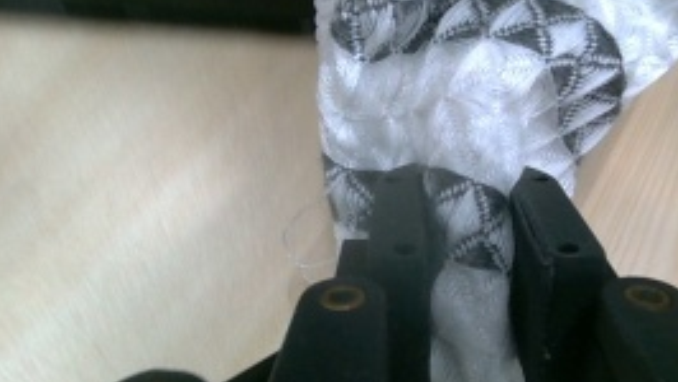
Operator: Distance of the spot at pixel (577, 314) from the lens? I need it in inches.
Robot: 3 in
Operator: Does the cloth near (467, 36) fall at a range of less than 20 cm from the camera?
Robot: yes
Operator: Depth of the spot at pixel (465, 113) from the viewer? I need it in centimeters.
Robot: 9 cm
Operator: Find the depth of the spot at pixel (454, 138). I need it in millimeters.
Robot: 88 mm
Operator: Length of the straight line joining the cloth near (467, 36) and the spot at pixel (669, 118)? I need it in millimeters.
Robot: 96 mm
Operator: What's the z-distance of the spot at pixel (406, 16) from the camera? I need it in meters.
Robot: 0.09 m
